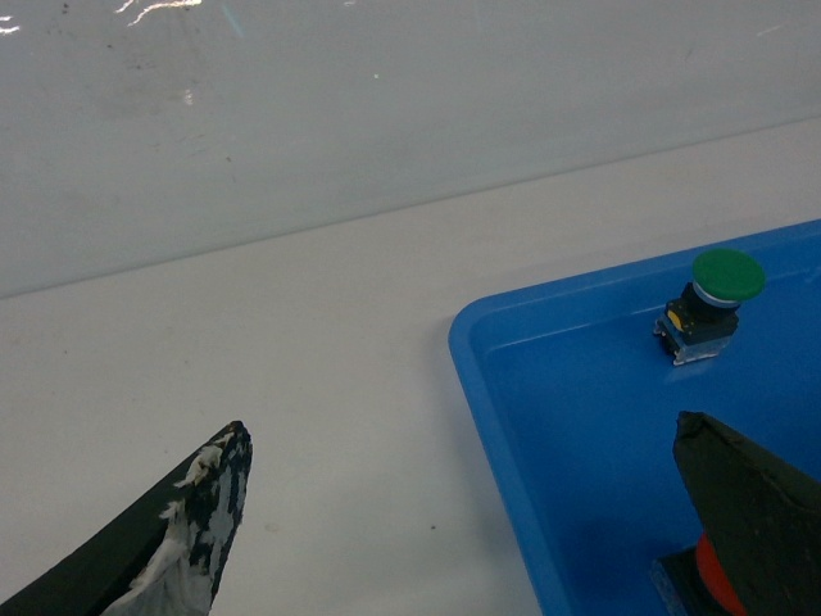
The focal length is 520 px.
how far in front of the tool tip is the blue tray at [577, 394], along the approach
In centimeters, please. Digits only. 18.9
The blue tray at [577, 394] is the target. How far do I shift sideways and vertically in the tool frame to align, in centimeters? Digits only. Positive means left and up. (-9.1, -14.0)
